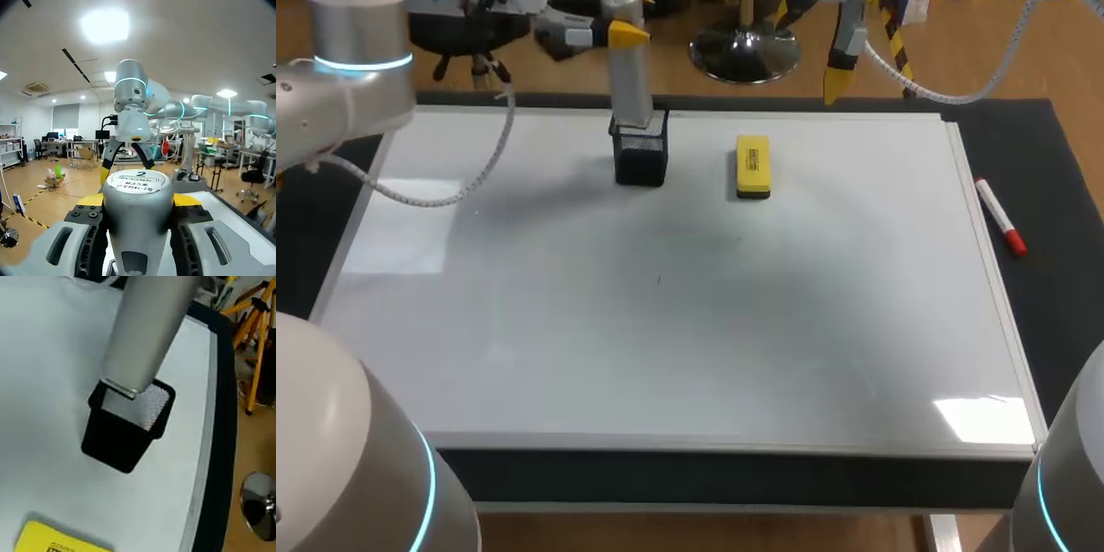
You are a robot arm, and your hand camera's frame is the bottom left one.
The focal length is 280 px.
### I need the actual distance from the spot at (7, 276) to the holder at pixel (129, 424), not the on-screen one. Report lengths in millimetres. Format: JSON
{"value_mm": 526}

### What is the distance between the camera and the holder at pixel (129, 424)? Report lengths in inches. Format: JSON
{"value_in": 10.8}

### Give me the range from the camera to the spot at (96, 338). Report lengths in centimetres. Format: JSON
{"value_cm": 48.6}

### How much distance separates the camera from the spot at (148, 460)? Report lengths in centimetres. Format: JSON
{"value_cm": 37.1}

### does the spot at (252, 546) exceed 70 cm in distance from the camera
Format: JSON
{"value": true}

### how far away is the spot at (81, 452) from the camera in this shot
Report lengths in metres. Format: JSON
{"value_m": 0.347}

